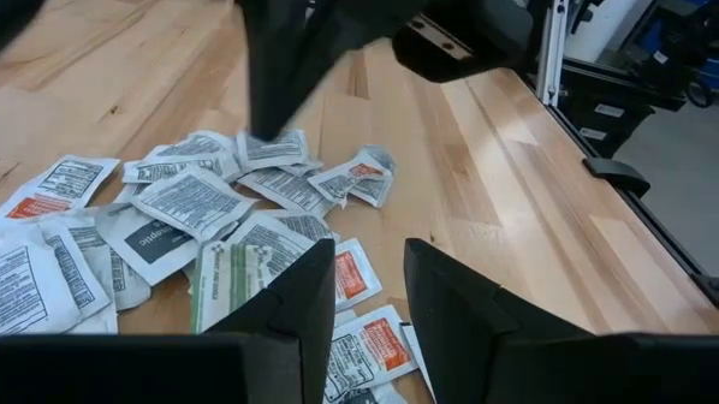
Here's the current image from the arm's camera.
[request] Aligning with the green-striped packet at (232, 271). Lateral correction? Vertical correction? Give it in cm. Use signs: + is right and up.
[reply] (-5.9, -4.3)
[request] Looking down the gripper's axis, how far ahead of the tips is the green-striped packet at (232, 271)? Give it in cm.
[reply] 6.3
